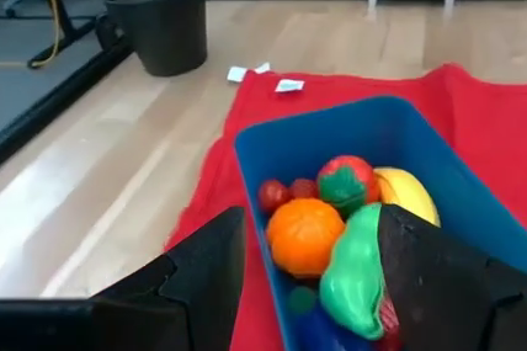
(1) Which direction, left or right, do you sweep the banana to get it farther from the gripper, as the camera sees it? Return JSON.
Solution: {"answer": "right"}
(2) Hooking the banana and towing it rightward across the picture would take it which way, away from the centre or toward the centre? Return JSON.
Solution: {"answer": "away from the centre"}
